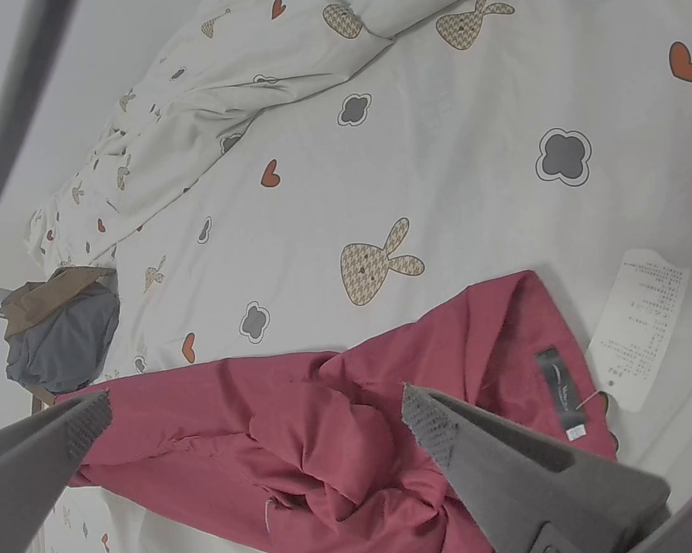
What's the z-distance of the spot at pixel (418, 329) from the camera? (in centimeters) Reply in plain English.
Roughly 25.5 centimeters.

What's the range from the camera to the spot at pixel (462, 218)? (in centimeters) Reply in plain English.
That's 27.3 centimeters.

The spot at pixel (23, 276) vs the spot at pixel (443, 64), which is nearer the lens? Reply in plain English.
The spot at pixel (443, 64) is nearer.

depth of the spot at pixel (491, 26)
(in centimeters) Reply in plain English.
About 27.2 centimeters.

distance from camera to the spot at pixel (116, 62)? (in centimeters) Reply in plain English.
68.7 centimeters from the camera.

Range to the spot at pixel (17, 329)? (in centimeters) Reply in plain English.
Estimated at 49.1 centimeters.

Taking depth into account, what's the distance between the spot at pixel (17, 329) and the spot at pixel (418, 329)? (in centimeters) Reply in plain English.
Just about 79.2 centimeters.

